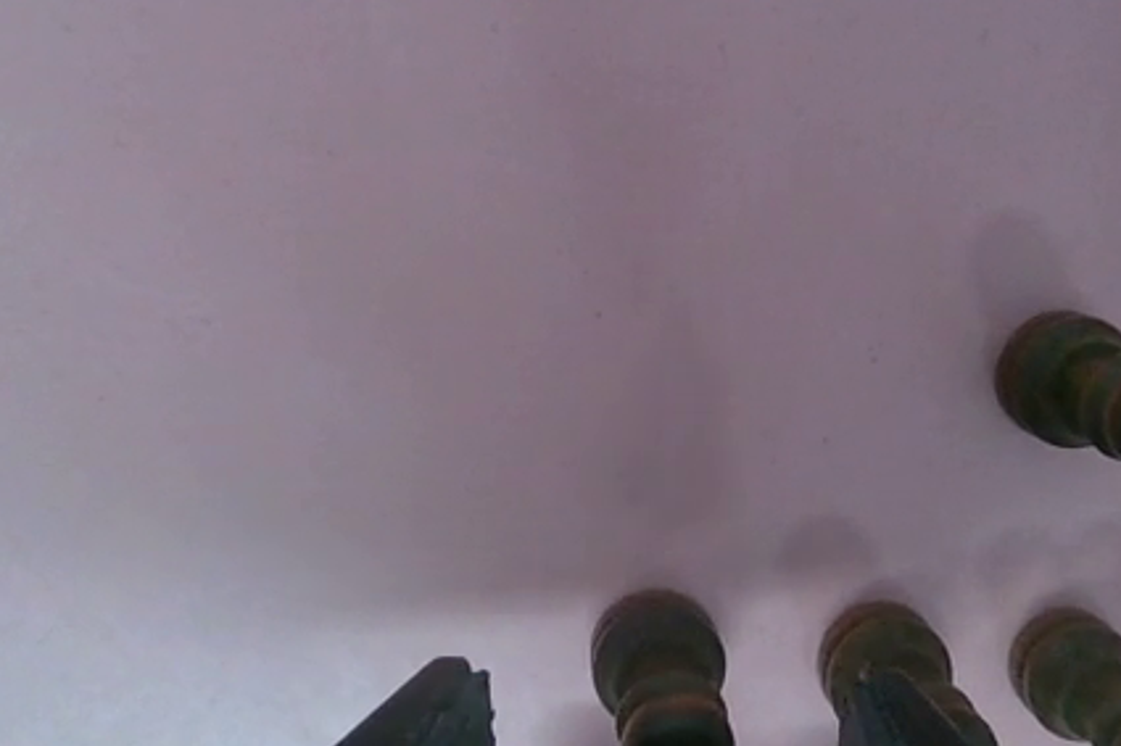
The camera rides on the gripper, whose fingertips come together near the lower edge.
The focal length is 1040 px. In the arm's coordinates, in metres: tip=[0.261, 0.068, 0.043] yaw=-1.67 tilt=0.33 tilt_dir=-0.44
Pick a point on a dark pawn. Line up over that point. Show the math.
Dark pawn: pixel (1072, 380)
Going straight down, the gripper lands at: (665, 673)
Offset right in the picture ≈ 0.046 m
Offset up in the picture ≈ 0.029 m
Picture right, in the arm's axes = (cos(yaw), sin(yaw)) = (cos(-1.67), sin(-1.67)) = (-0.099, -0.995)
Picture up, in the arm's axes = (-sin(yaw), cos(yaw)) = (0.995, -0.099)
Move = offset right · picture right + offset up · picture up = 0.046 · (-0.099, -0.995) + 0.029 · (0.995, -0.099) = (0.024, -0.049) m
Target = tip + move = (0.261, 0.068) + (0.024, -0.049) = (0.285, 0.019) m
Length of the move = √(0.024² + (-0.049)²) = 0.055 m
Already lined up (within 0.02 m)? 0.055 ≥ 0.02, so no
